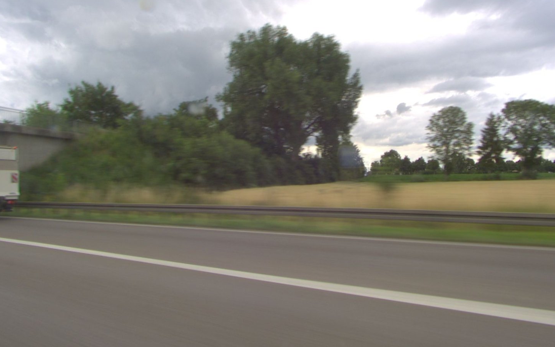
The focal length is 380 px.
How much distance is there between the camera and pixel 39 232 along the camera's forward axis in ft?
41.9

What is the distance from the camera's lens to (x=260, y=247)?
364 inches

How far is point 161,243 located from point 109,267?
3.02 meters

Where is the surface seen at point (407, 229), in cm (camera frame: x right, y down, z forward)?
(411, 170, 1178)

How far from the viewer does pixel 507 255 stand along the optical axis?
25.6 feet

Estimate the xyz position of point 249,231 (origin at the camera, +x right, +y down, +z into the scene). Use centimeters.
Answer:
(-92, 183, 1245)

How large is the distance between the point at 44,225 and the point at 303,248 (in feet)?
38.2

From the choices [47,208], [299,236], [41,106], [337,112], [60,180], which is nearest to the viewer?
[299,236]

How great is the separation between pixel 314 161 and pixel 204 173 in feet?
126

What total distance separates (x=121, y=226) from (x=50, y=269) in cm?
766

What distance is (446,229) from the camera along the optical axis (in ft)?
36.7

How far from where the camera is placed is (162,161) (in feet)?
125

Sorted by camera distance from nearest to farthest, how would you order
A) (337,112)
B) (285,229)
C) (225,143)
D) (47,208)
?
(285,229), (47,208), (225,143), (337,112)

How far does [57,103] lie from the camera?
45586mm

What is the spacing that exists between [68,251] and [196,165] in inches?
1002

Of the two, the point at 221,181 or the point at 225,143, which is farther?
the point at 225,143

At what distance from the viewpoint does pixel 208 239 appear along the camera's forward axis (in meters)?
10.6

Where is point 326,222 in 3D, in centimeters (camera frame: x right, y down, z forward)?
(196, 189, 1495)

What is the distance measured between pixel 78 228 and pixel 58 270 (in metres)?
7.62

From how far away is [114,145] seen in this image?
35198 millimetres

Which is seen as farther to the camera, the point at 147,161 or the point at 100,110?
the point at 100,110

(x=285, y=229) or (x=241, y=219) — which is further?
(x=241, y=219)

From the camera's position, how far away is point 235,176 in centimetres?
3656
